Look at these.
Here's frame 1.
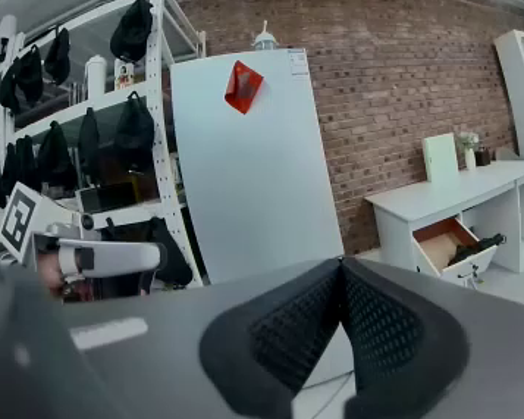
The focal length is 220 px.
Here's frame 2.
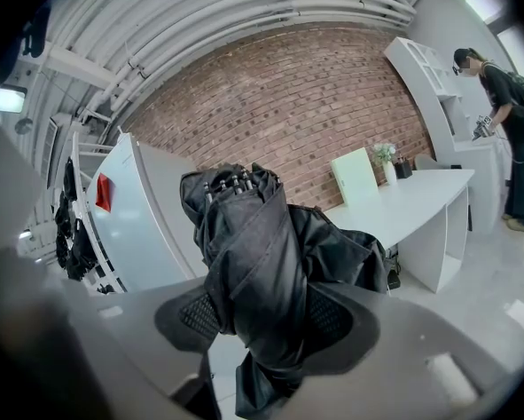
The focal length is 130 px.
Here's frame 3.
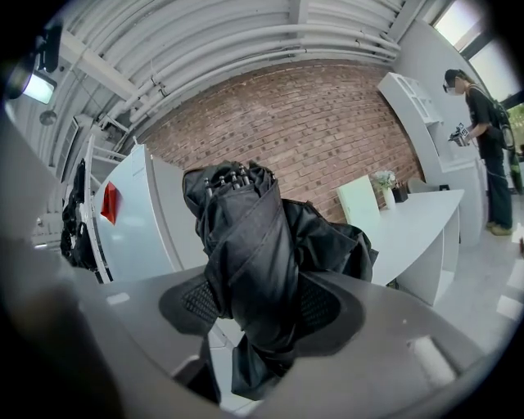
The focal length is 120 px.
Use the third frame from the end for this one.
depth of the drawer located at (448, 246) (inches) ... 35.5
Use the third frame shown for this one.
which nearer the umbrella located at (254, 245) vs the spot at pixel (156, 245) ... umbrella located at (254, 245)
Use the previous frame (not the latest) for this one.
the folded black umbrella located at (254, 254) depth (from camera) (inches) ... 3.0
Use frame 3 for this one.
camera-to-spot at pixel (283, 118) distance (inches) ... 36.7
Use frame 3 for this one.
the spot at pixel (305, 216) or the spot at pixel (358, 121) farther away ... spot at pixel (358, 121)
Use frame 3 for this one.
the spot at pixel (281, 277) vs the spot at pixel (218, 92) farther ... spot at pixel (218, 92)
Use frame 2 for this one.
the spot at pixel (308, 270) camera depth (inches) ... 3.5
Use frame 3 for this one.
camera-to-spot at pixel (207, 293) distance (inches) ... 2.7
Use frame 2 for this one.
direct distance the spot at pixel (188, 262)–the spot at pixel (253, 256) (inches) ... 21.0
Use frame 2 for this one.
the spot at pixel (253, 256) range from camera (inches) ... 3.0
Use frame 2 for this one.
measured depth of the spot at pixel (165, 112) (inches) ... 37.3
